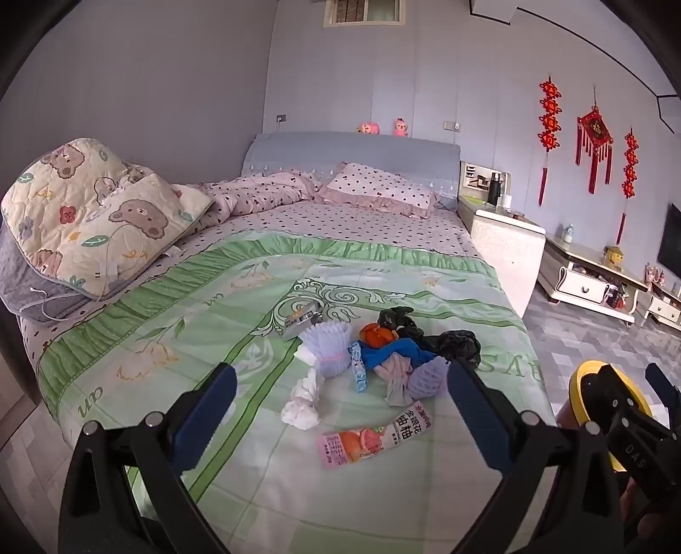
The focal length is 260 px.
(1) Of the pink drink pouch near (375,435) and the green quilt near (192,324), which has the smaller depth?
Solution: It's the pink drink pouch.
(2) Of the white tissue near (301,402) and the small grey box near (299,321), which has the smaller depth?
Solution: It's the white tissue.
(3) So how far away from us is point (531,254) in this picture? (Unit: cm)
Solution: About 114.8 cm.
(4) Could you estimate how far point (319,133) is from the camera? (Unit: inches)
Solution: I'd say 85.4 in.
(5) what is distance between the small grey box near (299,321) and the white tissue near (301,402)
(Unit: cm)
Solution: It's about 17.3 cm.
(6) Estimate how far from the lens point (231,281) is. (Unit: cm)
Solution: Roughly 62.6 cm.
